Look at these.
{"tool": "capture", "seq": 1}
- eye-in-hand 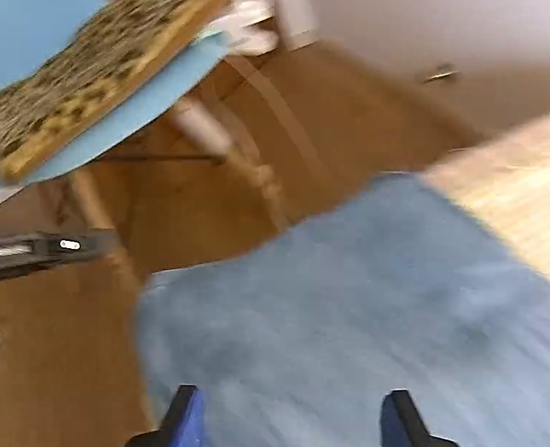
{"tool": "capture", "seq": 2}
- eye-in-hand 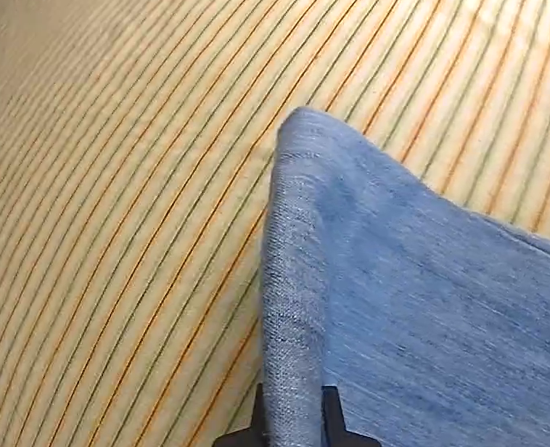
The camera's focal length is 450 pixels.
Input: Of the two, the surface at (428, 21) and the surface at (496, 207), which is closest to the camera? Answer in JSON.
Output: {"estimate": "surface at (496, 207)"}
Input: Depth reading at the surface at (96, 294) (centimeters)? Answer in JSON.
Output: {"estimate_cm": 18.6}
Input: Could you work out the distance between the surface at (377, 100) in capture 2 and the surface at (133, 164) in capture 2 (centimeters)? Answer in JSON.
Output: {"estimate_cm": 11.4}
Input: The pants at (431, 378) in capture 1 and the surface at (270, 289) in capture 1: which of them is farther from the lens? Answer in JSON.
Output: {"estimate": "surface at (270, 289) in capture 1"}
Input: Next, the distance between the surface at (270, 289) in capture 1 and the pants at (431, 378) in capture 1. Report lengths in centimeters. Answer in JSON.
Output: {"estimate_cm": 11.7}
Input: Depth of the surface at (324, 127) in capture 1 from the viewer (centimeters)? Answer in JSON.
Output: {"estimate_cm": 114.3}
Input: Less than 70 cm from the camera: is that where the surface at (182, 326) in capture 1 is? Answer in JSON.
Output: {"estimate": true}
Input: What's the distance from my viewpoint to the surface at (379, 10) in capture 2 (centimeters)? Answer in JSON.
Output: {"estimate_cm": 19.7}
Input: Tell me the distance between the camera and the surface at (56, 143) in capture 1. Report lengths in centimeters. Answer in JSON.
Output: {"estimate_cm": 46.5}
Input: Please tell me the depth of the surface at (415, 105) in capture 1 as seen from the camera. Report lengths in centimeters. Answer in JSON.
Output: {"estimate_cm": 111.5}
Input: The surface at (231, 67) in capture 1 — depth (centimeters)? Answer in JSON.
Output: {"estimate_cm": 145.4}
